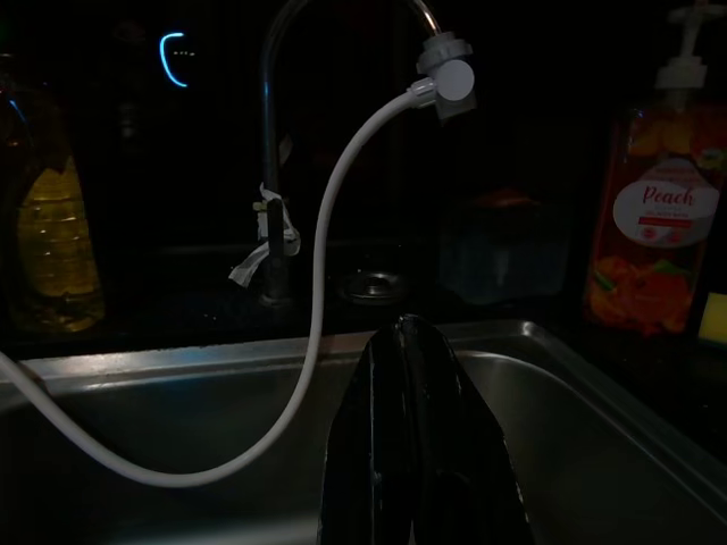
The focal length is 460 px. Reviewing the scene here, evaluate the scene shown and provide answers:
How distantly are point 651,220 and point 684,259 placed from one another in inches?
1.86

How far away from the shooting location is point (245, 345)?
17.62 inches

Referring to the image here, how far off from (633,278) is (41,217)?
547mm

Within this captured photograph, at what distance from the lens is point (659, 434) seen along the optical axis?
1.096 ft

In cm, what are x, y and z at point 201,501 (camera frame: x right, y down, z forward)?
(-15.5, 22.5, 43.9)

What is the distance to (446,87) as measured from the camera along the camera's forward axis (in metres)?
0.348

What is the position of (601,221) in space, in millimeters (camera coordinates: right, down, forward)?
(227, -42, 441)

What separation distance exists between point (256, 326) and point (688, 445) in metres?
0.367

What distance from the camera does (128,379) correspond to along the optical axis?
0.409 metres

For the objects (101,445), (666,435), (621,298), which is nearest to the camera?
(666,435)

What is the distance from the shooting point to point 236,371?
0.431 m

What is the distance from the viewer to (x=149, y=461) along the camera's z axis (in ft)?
1.385

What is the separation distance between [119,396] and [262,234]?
0.194 meters

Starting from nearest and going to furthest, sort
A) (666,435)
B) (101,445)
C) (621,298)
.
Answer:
(666,435) → (101,445) → (621,298)

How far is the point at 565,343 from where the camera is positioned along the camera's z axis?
449 mm

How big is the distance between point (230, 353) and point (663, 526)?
0.365 metres

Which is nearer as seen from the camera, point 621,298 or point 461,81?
point 461,81

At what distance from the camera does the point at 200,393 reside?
424 mm

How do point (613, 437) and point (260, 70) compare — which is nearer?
point (613, 437)

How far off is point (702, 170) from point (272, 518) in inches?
20.13

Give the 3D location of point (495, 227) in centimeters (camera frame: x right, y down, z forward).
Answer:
(13.9, -4.0, 48.9)

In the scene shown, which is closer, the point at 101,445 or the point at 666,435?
the point at 666,435

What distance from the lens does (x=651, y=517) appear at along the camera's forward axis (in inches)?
12.61
